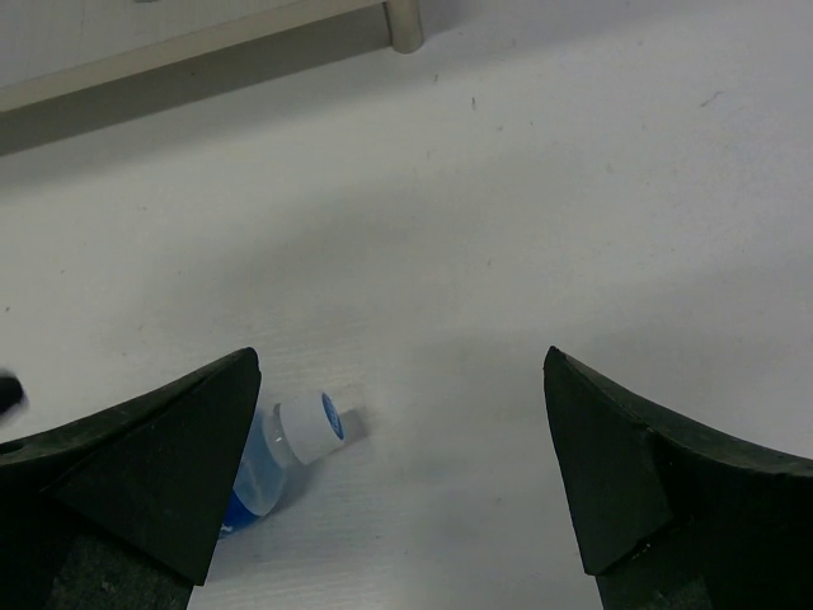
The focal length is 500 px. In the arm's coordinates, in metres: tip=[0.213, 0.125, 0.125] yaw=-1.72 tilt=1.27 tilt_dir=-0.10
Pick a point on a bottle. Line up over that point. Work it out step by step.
Bottle: pixel (300, 431)
Going straight down, the gripper lands at: (448, 425)
Error right in the image: about -0.060 m
Error up in the image: about -0.009 m
Image right, in the arm's axes = (cos(yaw), sin(yaw)) = (cos(-1.72), sin(-1.72)) = (-0.149, -0.989)
Image up, in the arm's axes = (-sin(yaw), cos(yaw)) = (0.989, -0.149)
Move = error right * image right + error up * image up = -0.060 * (-0.149, -0.989) + (-0.009) * (0.989, -0.149) = (0.000, 0.061) m
Target = tip + move = (0.213, 0.125) + (0.000, 0.061) = (0.213, 0.186) m
Distance to move = sqrt(0.000^2 + 0.061^2) = 0.061 m
Lined up before moving (within 0.02 m)? 0.061 >= 0.02, so no
